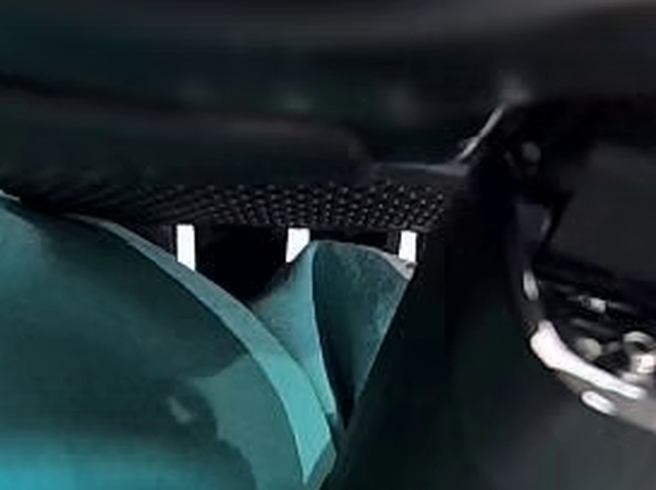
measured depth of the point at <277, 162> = 0.06m
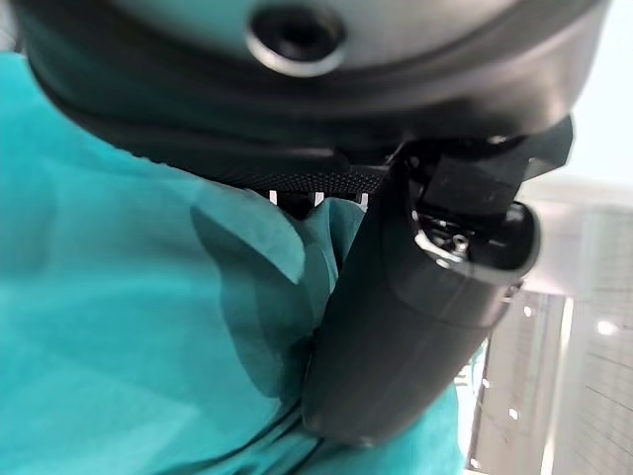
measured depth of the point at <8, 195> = 0.09m
